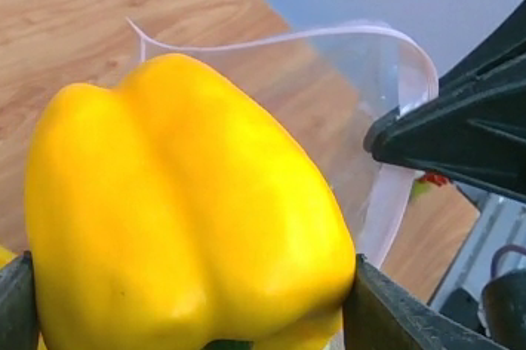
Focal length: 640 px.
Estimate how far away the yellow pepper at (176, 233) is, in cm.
13.6
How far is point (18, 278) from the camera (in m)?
0.13
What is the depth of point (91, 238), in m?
0.13
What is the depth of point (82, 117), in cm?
14.7
